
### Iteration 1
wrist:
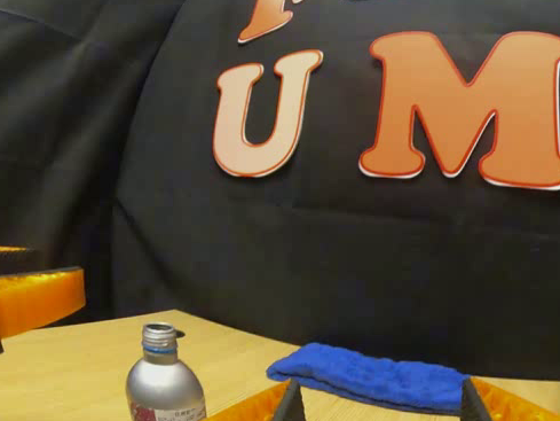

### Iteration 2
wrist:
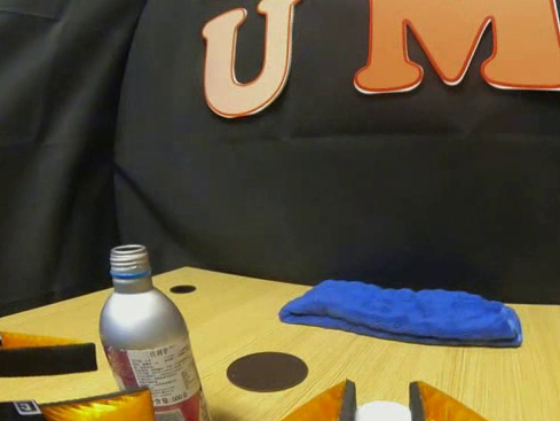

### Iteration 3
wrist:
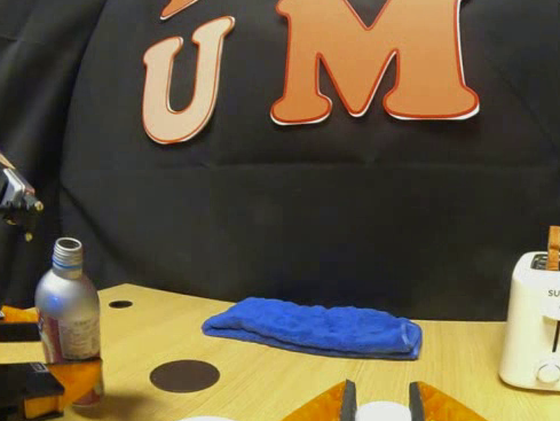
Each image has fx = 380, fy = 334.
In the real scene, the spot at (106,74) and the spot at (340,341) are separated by 1.03 m, point to point.
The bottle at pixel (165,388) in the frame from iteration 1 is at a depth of 0.23 m.
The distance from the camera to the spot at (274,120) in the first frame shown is 0.77 m.
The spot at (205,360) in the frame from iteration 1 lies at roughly 0.61 m from the camera.
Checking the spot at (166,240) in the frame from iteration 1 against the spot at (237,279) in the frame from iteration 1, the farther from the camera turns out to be the spot at (166,240) in the frame from iteration 1.
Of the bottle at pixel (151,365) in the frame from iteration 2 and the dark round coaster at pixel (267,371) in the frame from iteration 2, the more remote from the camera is the dark round coaster.
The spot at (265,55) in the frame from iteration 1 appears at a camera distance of 0.82 m.
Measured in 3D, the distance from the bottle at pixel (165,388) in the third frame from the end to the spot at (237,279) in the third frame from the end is 0.56 m.
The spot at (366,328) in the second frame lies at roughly 0.48 m from the camera.
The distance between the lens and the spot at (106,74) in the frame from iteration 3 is 0.96 m.
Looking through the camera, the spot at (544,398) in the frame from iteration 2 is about 0.24 m away.
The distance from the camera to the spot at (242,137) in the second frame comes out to 0.76 m.
